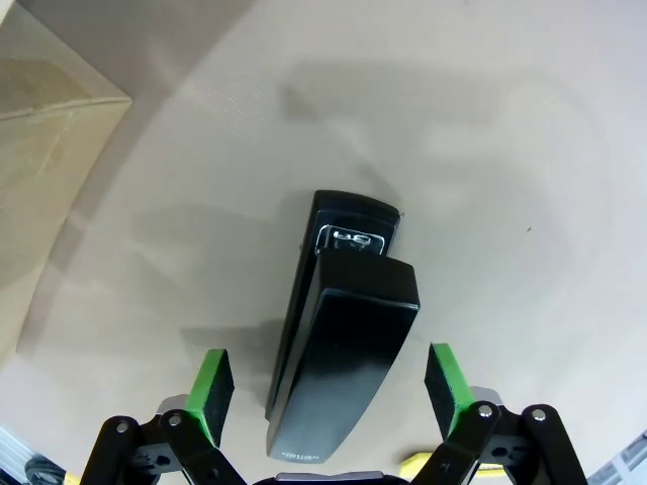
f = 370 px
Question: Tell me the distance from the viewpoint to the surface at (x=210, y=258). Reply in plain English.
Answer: The depth is 14.2 centimetres.

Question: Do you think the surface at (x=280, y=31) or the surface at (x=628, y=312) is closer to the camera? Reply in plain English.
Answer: The surface at (x=280, y=31) is closer to the camera.

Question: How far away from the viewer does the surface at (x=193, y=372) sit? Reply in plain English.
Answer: Looks like 16.7 centimetres.

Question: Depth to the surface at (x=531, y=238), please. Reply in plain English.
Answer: Roughly 14.3 centimetres from the viewpoint.

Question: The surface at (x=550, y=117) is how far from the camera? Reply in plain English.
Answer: About 12.2 centimetres from the camera.

